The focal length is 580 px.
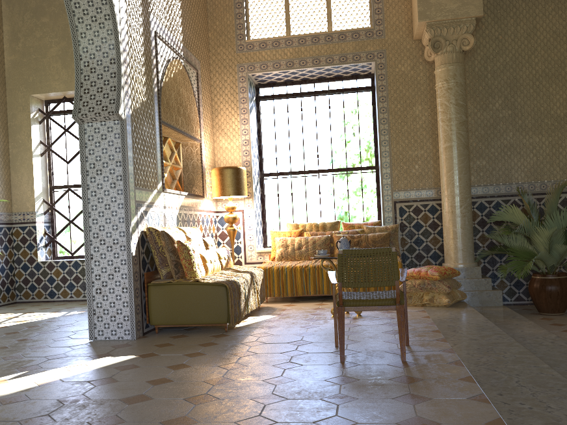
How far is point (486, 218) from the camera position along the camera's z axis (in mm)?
12183

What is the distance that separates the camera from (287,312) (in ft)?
32.9

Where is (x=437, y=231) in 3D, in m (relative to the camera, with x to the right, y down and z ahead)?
(3.28, 0.40, 12.31)

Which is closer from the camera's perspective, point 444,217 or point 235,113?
point 444,217

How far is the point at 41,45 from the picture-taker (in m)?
13.7

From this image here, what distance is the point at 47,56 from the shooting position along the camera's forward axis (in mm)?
13665

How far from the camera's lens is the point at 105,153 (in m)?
8.11

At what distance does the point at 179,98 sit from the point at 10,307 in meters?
6.35

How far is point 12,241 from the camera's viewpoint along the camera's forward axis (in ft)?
44.8

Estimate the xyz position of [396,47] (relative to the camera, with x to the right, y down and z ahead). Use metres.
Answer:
(2.43, -3.54, 12.53)

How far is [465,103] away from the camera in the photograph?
11.5 meters

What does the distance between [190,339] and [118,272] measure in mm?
1397

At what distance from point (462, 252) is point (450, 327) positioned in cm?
377

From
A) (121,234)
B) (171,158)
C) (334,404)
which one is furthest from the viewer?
(171,158)

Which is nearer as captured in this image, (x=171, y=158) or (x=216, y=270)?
(x=216, y=270)

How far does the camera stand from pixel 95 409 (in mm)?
4797

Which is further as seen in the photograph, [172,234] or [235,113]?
[235,113]

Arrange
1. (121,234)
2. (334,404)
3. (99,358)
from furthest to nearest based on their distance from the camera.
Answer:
1. (121,234)
2. (99,358)
3. (334,404)

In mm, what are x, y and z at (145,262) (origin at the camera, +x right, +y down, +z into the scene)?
(-2074, 760, 8612)

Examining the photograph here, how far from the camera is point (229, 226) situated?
12.1 metres

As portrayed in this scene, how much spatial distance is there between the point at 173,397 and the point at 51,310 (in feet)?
25.9

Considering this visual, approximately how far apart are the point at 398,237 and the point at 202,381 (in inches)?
301

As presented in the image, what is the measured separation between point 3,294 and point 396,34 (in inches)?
419
